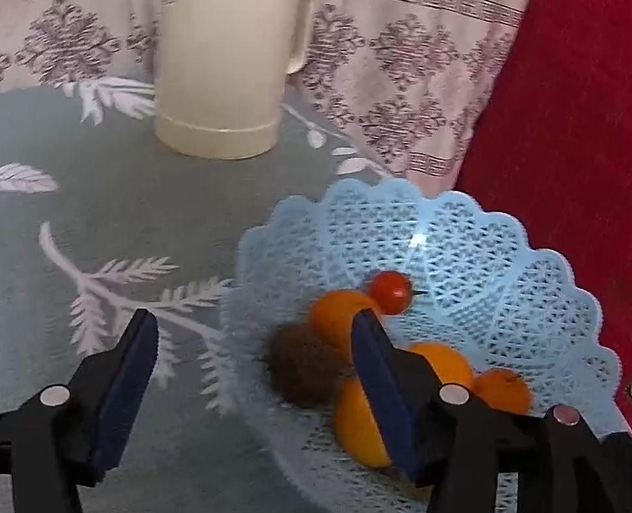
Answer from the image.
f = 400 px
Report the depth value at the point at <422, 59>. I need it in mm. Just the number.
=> 681
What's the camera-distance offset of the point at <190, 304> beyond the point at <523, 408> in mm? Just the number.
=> 44
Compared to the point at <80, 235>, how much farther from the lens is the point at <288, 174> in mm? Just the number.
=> 107
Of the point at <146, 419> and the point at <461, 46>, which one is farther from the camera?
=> point at <461, 46>
